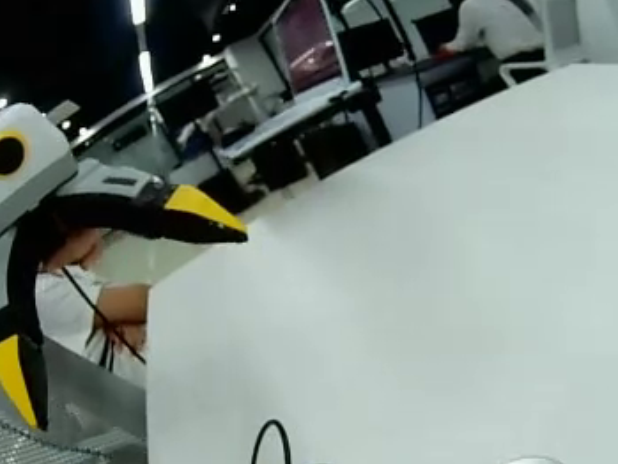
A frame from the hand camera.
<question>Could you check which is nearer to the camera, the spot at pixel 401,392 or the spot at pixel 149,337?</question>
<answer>spot at pixel 401,392</answer>
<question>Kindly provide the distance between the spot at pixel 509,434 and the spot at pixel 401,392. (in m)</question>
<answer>0.064</answer>
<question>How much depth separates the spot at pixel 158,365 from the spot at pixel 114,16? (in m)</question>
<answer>2.421</answer>
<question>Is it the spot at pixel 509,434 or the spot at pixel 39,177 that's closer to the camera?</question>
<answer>spot at pixel 509,434</answer>
